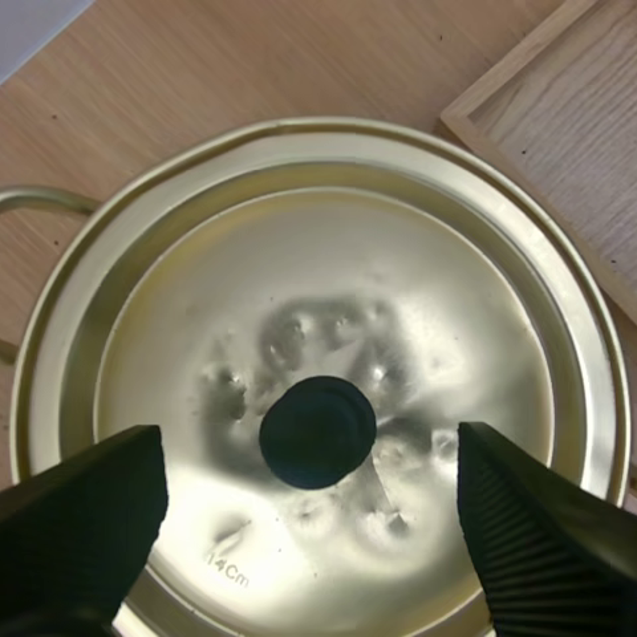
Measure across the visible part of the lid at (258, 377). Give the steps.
Physical span ≈ 16.7 cm
Endpoints: (17, 379), (622, 376)
Apparent span = sqrt((622 - 17)^2 + (379 - 376)^2) = 605 px
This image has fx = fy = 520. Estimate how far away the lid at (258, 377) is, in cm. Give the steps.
Distance from the camera = focal length * physical span / apparent span = 520 * 16.7 / 605 = 14.4 cm
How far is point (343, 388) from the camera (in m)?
0.133
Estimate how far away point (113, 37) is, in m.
0.223
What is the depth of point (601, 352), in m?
0.144
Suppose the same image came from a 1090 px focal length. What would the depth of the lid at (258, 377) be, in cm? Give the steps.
Distance from the camera = focal length * physical span / apparent span = 1090 * 16.7 / 605 = 30.1 cm
